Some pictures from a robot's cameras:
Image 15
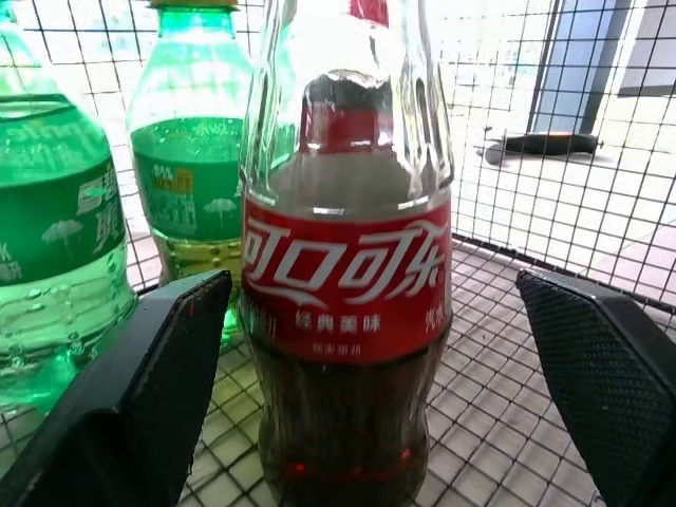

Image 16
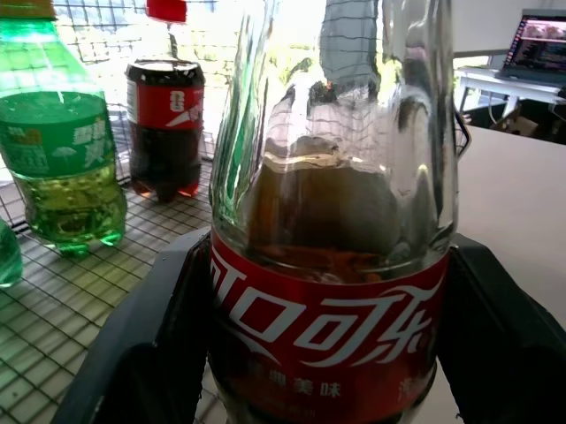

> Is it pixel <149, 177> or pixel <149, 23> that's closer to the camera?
pixel <149, 23>
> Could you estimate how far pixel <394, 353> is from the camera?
2.5 inches
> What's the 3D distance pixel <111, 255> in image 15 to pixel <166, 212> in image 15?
1.0 inches
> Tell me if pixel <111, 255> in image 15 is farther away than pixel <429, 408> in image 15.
nope
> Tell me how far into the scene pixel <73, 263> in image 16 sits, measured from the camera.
8.9 inches
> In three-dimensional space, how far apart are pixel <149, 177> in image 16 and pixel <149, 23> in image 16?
4.5 inches
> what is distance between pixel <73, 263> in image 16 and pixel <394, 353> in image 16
8.8 inches
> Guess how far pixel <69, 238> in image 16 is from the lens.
8.7 inches
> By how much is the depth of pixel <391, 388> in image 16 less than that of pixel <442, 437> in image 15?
3.8 inches
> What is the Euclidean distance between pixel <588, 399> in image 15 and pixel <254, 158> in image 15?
3.1 inches
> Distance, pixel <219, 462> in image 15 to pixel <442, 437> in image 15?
3.2 inches
